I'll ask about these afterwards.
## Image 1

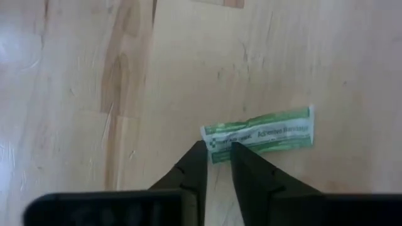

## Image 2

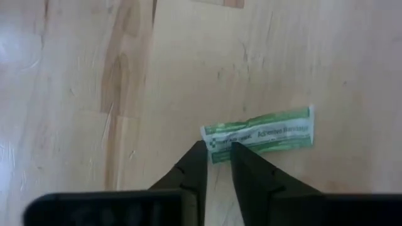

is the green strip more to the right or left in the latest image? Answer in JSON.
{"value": "right"}
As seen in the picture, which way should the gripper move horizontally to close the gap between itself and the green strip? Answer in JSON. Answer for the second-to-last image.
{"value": "right"}
